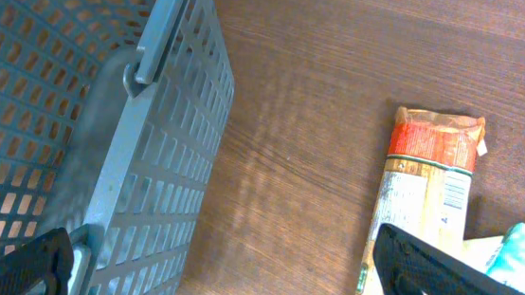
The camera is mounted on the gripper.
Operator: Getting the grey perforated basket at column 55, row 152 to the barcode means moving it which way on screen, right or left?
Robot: Right
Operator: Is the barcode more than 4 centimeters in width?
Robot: No
